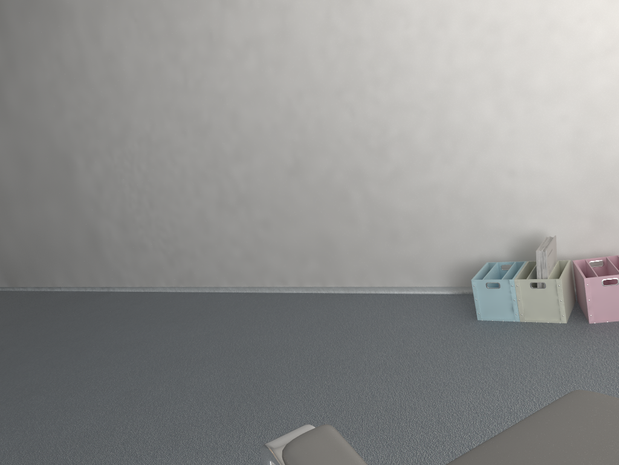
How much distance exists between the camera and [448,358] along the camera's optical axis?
213cm

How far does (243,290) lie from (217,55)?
154 centimetres

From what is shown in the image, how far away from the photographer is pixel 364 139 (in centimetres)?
287

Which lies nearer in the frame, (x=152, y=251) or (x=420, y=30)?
(x=420, y=30)

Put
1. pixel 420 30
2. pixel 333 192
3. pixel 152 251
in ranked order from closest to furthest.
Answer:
pixel 420 30
pixel 333 192
pixel 152 251

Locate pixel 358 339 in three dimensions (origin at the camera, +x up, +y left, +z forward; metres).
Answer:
(-0.50, -0.23, 2.49)

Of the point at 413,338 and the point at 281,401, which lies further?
the point at 413,338

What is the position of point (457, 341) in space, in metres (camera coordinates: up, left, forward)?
(-0.46, -0.62, 2.26)

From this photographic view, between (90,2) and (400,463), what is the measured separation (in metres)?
3.63

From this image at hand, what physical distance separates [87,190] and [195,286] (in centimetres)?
129

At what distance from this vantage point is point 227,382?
2.34 metres

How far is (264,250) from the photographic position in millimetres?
3500

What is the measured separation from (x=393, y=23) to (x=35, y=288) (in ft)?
14.5

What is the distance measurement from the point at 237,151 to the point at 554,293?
2032mm

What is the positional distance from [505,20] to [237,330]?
6.66ft

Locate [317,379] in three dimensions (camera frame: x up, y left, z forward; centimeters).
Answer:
(-60, -3, 220)

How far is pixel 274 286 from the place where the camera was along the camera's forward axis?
3.54 meters

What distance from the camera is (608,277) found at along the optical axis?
6.90 feet

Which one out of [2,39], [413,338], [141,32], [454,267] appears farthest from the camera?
[2,39]

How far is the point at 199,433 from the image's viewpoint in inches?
78.0

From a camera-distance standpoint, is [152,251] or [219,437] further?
[152,251]

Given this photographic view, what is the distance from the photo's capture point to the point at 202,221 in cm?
375

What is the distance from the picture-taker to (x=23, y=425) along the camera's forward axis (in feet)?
7.75
